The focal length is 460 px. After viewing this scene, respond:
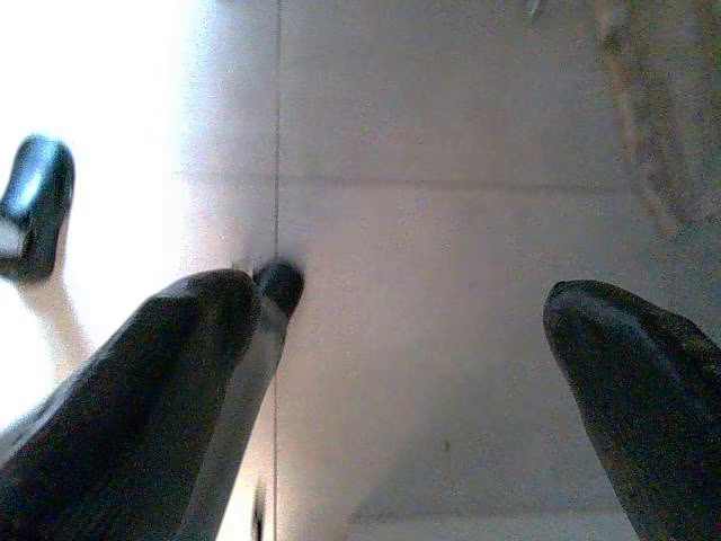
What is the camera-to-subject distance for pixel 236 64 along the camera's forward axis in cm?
59.2

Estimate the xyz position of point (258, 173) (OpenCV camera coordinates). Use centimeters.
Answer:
(-13.4, -12.2, 60.1)

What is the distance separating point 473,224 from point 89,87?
53.3 centimetres

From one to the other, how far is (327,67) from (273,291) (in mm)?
303

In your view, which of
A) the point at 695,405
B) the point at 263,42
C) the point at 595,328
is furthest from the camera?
the point at 263,42

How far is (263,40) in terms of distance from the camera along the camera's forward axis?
1.943 ft

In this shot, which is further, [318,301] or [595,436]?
[318,301]

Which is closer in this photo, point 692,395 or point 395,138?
point 692,395

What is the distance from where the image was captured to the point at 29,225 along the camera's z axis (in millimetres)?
540

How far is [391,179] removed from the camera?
61.8cm

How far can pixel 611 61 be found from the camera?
63.1 centimetres

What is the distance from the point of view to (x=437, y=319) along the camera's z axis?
2.079 feet

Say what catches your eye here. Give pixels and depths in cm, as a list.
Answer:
- pale tiled floor (451, 203): 62.3 cm

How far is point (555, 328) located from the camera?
0.316 feet

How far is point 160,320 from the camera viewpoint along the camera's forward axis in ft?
0.236

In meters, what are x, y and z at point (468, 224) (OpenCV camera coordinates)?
(0.147, -0.056, 0.625)

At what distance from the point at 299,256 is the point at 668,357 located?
559 millimetres

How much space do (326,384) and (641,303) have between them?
584mm
